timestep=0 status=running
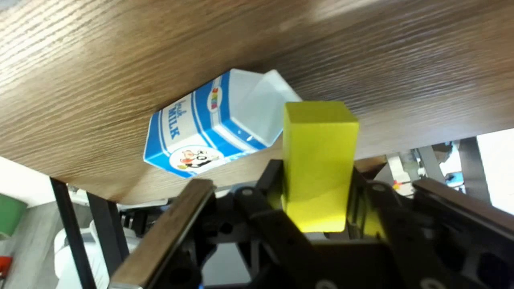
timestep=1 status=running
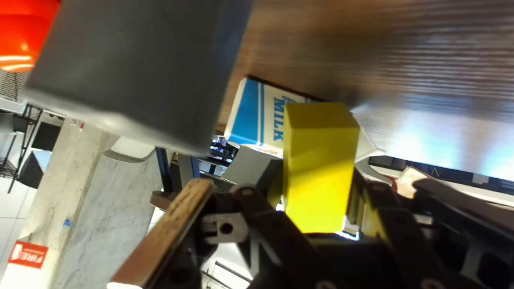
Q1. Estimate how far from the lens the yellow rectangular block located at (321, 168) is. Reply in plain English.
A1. Depth: 13.9 cm.

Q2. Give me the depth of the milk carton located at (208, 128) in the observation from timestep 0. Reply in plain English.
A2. Depth: 16.7 cm.

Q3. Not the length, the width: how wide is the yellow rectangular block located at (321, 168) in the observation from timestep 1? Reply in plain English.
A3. Somewhere near 3.3 cm.

